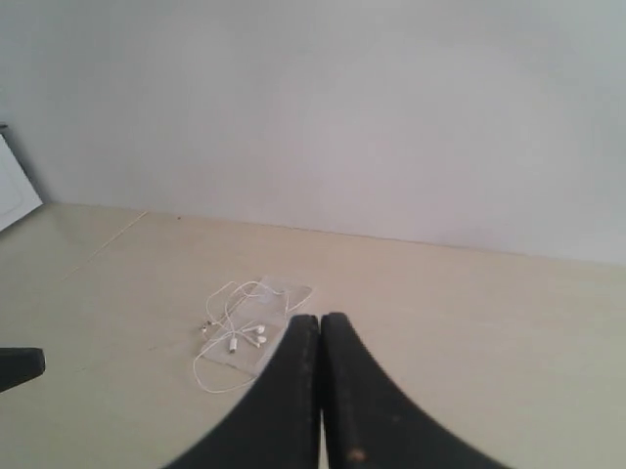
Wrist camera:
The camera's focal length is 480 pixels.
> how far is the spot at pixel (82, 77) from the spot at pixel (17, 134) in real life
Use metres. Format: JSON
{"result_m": 0.413}
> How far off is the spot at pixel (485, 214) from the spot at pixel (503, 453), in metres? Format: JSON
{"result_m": 0.361}
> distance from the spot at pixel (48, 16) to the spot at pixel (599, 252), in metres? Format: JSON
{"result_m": 1.095}
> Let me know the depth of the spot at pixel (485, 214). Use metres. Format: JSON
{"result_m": 0.769}
